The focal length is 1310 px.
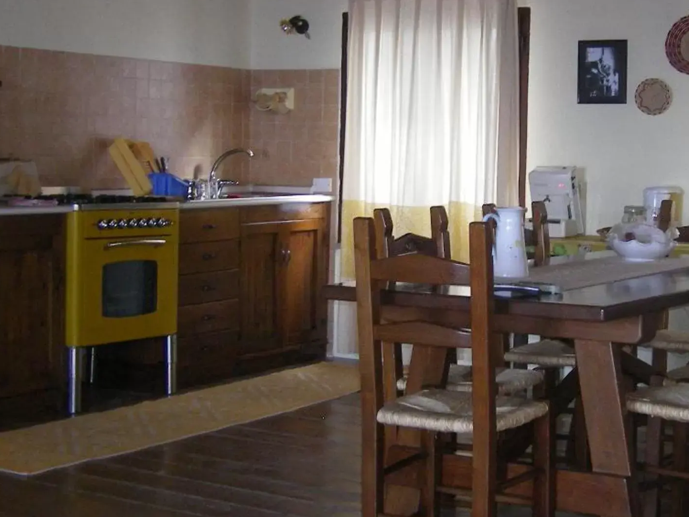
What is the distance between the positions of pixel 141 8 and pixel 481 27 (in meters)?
1.86

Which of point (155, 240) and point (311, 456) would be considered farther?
point (155, 240)

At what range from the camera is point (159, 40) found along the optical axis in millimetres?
7442

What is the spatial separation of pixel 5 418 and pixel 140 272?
927 mm

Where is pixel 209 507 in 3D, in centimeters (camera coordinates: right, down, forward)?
(-45, 83, 445)

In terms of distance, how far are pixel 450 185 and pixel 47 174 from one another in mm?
2123

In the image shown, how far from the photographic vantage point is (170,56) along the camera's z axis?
7524mm

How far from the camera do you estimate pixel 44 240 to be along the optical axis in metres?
5.97

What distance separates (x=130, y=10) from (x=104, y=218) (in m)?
1.60

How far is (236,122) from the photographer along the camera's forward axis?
802 cm

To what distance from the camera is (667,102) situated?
667 centimetres

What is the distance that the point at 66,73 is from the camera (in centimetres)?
688

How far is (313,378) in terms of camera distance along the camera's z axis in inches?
273

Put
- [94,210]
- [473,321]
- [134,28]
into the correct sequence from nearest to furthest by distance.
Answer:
1. [473,321]
2. [94,210]
3. [134,28]

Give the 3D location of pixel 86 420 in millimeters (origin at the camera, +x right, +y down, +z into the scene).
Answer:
(-1119, 708, 5887)

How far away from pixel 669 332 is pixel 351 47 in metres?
3.30

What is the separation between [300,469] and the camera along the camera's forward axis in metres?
4.96

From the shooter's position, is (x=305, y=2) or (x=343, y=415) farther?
(x=305, y=2)

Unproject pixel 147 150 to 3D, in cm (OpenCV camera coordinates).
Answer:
(-107, -59, 729)

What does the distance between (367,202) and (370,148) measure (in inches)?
12.1

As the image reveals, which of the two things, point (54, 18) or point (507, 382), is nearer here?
point (507, 382)

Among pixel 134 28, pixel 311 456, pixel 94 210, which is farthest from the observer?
pixel 134 28

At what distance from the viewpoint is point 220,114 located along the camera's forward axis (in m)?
7.90
